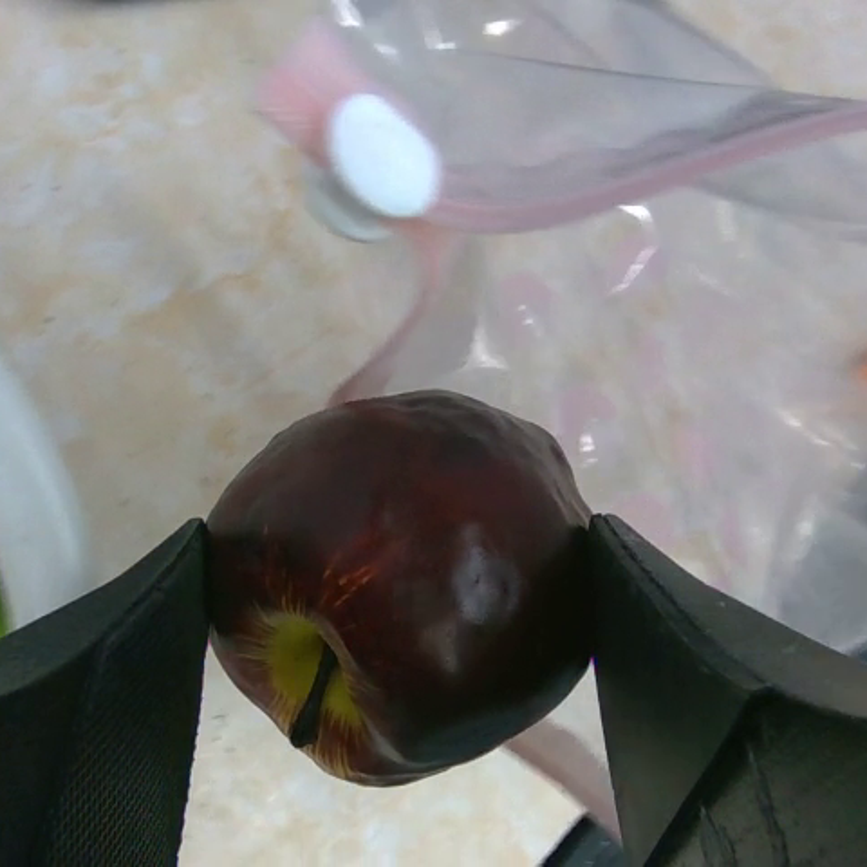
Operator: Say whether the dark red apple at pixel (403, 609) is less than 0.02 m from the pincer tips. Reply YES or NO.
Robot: NO.
